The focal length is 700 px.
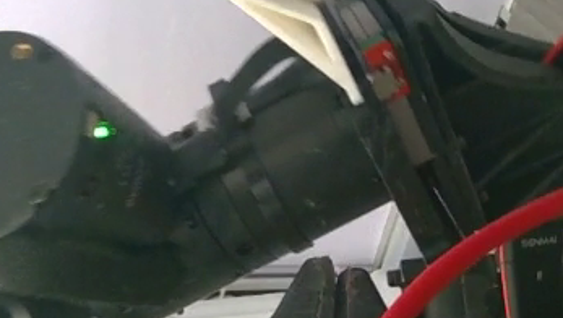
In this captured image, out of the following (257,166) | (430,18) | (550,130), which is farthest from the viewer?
(550,130)

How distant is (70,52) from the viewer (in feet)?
2.156

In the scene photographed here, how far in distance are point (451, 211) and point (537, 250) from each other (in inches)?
2.49

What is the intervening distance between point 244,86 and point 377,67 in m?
0.056

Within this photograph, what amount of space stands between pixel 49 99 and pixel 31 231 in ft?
0.116

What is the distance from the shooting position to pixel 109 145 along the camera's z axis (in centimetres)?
20.3

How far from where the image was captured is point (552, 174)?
0.251 meters

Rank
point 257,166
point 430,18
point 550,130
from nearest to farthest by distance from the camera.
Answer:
point 430,18 → point 257,166 → point 550,130

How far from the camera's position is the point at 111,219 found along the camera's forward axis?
20.6 centimetres

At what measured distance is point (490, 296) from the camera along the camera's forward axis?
17.36 inches

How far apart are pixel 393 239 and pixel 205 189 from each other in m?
0.638

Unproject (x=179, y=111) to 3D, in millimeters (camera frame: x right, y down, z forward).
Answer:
(-99, -47, 716)

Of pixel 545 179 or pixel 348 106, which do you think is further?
pixel 545 179

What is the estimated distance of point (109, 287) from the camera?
21.4 centimetres

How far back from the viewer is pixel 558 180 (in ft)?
0.837

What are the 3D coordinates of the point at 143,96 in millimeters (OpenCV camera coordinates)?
(-131, -59, 698)

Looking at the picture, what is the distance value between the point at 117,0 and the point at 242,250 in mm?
464

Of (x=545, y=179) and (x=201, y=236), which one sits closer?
(x=201, y=236)

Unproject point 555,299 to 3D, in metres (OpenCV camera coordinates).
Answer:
(0.114, 0.058, 0.279)

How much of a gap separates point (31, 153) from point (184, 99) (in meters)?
0.522

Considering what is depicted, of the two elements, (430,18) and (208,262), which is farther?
(208,262)

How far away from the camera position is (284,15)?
0.578ft

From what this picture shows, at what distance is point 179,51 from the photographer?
2.224ft
